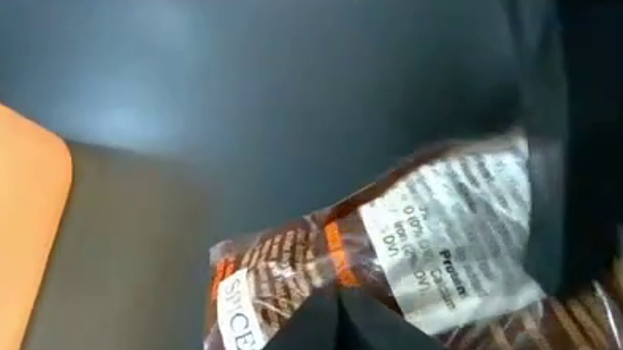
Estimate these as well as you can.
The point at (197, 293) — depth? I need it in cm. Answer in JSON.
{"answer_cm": 14.4}
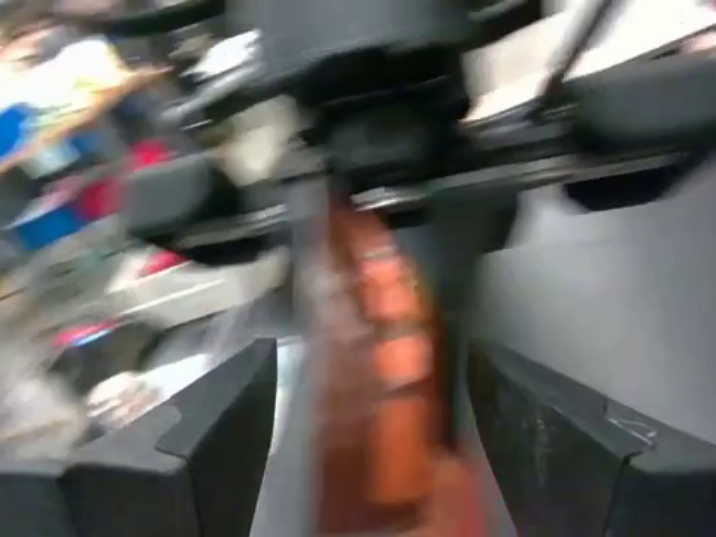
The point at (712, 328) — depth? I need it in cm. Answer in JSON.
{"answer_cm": 30.2}
